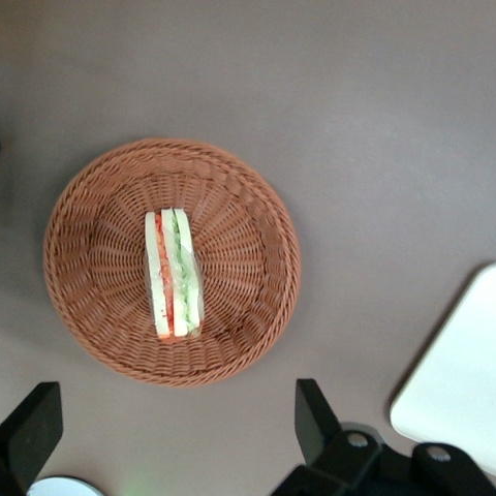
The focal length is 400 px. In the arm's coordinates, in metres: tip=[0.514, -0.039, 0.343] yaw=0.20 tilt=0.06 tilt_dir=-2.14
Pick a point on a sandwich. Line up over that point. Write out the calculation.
Sandwich: pixel (178, 307)
Where the gripper would land: (230, 240)
Gap right in the picture: about -0.051 m
Gap up in the picture: about -0.054 m
Picture right, in the arm's axes = (cos(yaw), sin(yaw)) = (cos(0.20), sin(0.20)) = (0.980, 0.199)
Picture up, in the arm's axes = (-sin(yaw), cos(yaw)) = (-0.199, 0.980)
Move = gap right * picture right + gap up * picture up = -0.051 * (0.980, 0.199) + (-0.054) * (-0.199, 0.980) = (-0.039, -0.063) m
New position = tip + move = (0.514, -0.039) + (-0.039, -0.063) = (0.475, -0.102) m
Distance to move = sqrt((-0.039)^2 + (-0.063)^2) = 0.074 m
Already lined up (within 0.02 m)? 0.074 >= 0.02, so no
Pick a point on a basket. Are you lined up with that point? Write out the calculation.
Basket: pixel (244, 238)
Where the gripper would land: (230, 240)
Gap right in the picture: about 0.016 m
Gap up in the picture: about 0.002 m
Picture right, in the arm's axes = (cos(yaw), sin(yaw)) = (cos(0.20), sin(0.20)) = (0.980, 0.199)
Picture up, in the arm's axes = (-sin(yaw), cos(yaw)) = (-0.199, 0.980)
Move = gap right * picture right + gap up * picture up = 0.016 * (0.980, 0.199) + 0.002 * (-0.199, 0.980) = (0.015, 0.005) m
New position = tip + move = (0.514, -0.039) + (0.015, 0.005) = (0.529, -0.034) m
Distance to move = sqrt(0.015^2 + 0.005^2) = 0.016 m
Lined up (within 0.02 m)? 0.016 < 0.02, so yes
